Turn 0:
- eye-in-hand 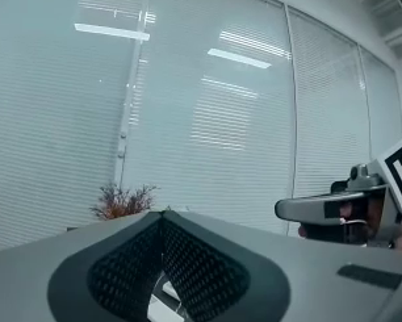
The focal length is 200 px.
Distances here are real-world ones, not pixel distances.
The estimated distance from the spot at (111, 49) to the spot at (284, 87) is 111.9 centimetres.
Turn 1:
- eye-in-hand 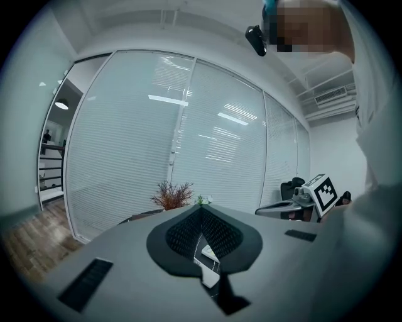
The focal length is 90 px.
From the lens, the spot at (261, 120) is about 105.6 centimetres away.
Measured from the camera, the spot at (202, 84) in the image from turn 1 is 84.7 centimetres away.
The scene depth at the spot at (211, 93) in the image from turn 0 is 106.9 centimetres.
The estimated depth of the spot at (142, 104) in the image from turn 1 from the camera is 68.0 centimetres.
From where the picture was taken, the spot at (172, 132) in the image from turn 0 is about 100.3 centimetres away.
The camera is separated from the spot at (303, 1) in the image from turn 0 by 135.6 centimetres.
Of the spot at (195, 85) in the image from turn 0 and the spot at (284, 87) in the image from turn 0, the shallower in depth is the spot at (195, 85) in the image from turn 0.
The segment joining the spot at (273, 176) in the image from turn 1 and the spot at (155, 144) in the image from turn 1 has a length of 143.9 centimetres.
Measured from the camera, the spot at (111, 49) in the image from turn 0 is 85.6 centimetres away.
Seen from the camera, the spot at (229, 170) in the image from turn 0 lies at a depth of 112.8 centimetres.
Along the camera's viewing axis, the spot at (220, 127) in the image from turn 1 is 87.9 centimetres out.
